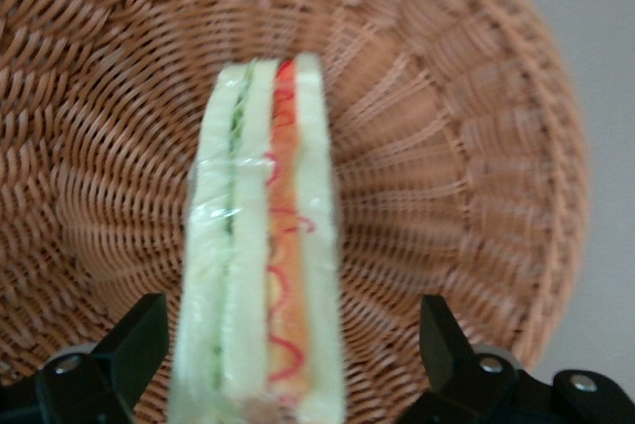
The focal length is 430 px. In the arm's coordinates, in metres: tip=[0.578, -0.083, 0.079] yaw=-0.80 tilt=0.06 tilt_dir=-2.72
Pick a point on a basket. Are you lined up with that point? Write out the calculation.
Basket: pixel (116, 0)
Spot straight below the gripper: (297, 301)
Offset right in the image: about -0.082 m
Offset up in the image: about 0.118 m
Image right, in the arm's axes = (cos(yaw), sin(yaw)) = (cos(-0.80), sin(-0.80)) = (0.697, -0.717)
Image up, in the arm's axes = (-sin(yaw), cos(yaw)) = (0.717, 0.697)
Move = offset right * image right + offset up * image up = -0.082 * (0.697, -0.717) + 0.118 * (0.717, 0.697) = (0.027, 0.141) m
Goal = tip + move = (0.578, -0.083) + (0.027, 0.141) = (0.605, 0.058) m
Distance to move = sqrt(0.027^2 + 0.141^2) = 0.144 m
Lined up (within 0.02 m)? 0.144 >= 0.02, so no
